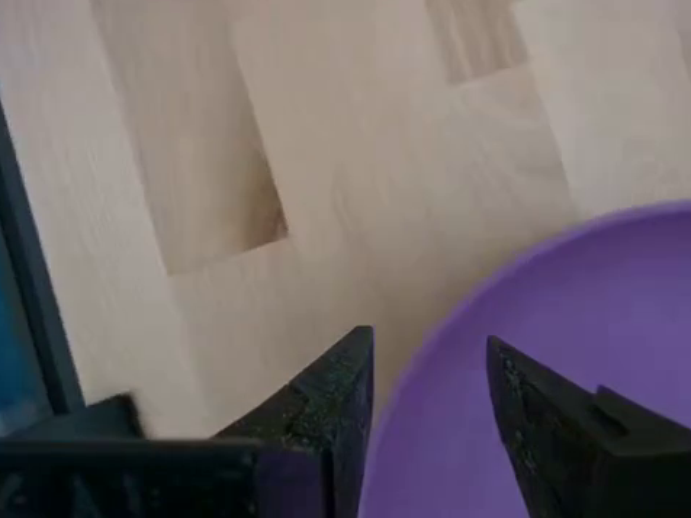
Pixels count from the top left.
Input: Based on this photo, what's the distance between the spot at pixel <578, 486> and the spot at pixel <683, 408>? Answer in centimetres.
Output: 10.7
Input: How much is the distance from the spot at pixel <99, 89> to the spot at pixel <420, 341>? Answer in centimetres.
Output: 14.8
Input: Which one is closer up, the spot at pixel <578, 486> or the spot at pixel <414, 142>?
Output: spot at pixel <578, 486>
